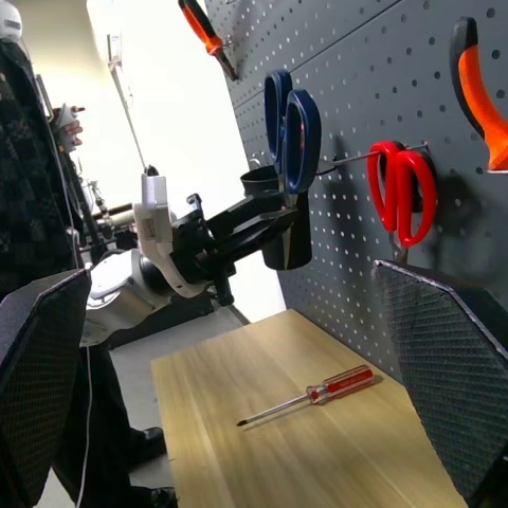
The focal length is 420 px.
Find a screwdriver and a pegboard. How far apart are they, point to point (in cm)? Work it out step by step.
Screwdriver: pixel (357, 378), depth ≈ 51.5 cm
Pegboard: pixel (368, 58), depth ≈ 35.6 cm
Gap in the image plane ≈ 32.7 cm
Depth gap = 51.5 - 35.6 = 15.9 cm
Total distance = √(gap in the image plane² + depth gap²) = √(32.7² + 15.9²) = 36.4 cm
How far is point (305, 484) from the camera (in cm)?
39.2
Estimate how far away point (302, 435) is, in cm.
46.0
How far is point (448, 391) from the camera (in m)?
0.075
